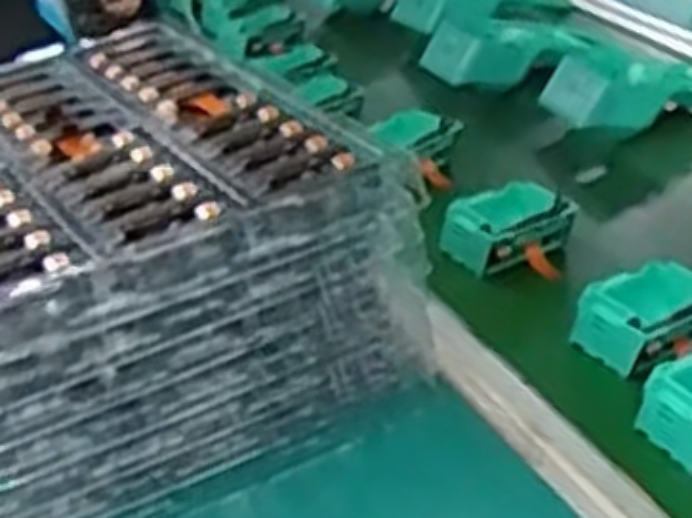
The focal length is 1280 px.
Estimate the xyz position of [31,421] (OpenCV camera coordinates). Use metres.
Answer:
(-0.156, 0.081, 0.646)

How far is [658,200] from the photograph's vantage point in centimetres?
100.4

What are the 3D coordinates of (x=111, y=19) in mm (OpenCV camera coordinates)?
(-182, -186, 1017)

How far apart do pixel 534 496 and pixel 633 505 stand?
0.05 meters

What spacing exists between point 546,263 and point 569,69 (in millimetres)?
265

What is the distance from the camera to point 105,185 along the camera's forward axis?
742 millimetres

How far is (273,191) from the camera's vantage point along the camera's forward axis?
27.31 inches

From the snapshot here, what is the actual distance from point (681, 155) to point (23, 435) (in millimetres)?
633

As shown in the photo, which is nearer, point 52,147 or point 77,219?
point 77,219

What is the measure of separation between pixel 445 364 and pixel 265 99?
20.6 centimetres

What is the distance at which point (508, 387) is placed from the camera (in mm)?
751

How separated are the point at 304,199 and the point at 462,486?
0.18 meters

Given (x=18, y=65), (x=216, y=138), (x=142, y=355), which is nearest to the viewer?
(x=142, y=355)

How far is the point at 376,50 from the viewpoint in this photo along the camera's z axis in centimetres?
141.6

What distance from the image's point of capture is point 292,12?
4.545ft

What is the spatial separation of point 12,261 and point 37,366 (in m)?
0.06

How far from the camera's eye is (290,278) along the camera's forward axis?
0.69 meters

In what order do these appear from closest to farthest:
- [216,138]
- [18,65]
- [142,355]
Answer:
[142,355] → [216,138] → [18,65]

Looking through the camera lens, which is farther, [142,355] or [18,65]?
[18,65]

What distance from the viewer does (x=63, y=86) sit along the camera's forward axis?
0.89 metres

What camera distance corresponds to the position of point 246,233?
672 millimetres

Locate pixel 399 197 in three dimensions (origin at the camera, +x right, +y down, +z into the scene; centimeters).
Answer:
(3.0, -3.4, 70.5)

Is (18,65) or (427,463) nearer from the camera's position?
(427,463)
